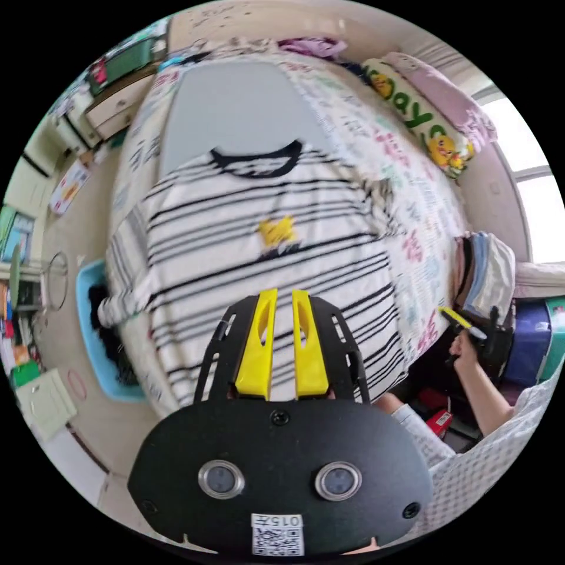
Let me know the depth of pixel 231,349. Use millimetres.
76
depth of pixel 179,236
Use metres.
0.262
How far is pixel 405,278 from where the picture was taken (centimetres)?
42.4
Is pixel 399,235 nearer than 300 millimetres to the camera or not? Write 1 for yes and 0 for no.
0
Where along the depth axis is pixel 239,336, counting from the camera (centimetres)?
8.3
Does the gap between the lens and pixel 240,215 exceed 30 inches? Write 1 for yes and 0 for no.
0
